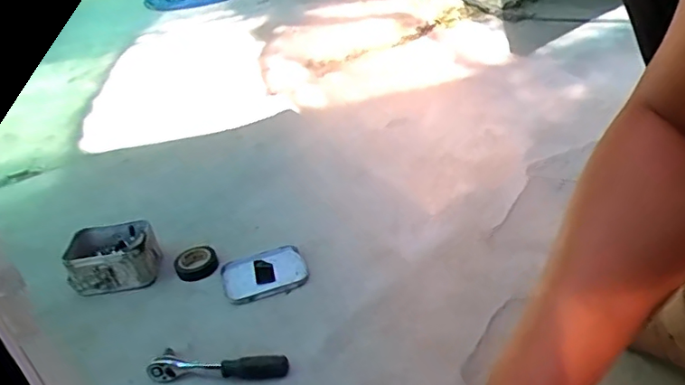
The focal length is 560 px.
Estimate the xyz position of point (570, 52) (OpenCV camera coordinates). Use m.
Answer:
(0.514, -0.314, 1.251)

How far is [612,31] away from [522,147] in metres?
0.594

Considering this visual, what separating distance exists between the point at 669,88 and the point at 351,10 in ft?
4.096

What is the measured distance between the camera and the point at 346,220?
0.805 metres

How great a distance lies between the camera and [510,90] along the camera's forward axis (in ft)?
3.571

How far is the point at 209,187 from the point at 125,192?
13.2 centimetres

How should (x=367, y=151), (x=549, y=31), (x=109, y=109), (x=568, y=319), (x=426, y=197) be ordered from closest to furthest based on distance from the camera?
(x=568, y=319)
(x=426, y=197)
(x=367, y=151)
(x=109, y=109)
(x=549, y=31)

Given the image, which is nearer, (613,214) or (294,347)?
(613,214)

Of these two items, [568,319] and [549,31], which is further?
[549,31]

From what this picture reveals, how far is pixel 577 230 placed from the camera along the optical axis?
328mm

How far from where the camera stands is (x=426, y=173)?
0.887 m

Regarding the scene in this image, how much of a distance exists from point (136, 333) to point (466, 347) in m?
0.379

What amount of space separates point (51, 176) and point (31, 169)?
0.091 metres

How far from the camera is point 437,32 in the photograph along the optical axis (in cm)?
141.7

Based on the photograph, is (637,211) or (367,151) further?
(367,151)

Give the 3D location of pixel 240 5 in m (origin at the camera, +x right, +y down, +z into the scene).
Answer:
(-0.292, -0.537, 1.598)

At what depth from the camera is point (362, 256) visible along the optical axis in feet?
2.454

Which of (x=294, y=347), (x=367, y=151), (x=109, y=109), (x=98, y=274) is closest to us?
(x=294, y=347)

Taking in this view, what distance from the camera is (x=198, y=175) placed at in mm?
949

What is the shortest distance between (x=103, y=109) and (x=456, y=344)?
3.062ft

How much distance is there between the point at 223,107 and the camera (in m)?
1.283

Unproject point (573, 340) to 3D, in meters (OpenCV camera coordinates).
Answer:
(0.121, 0.077, 0.291)

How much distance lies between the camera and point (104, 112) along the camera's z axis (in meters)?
1.196
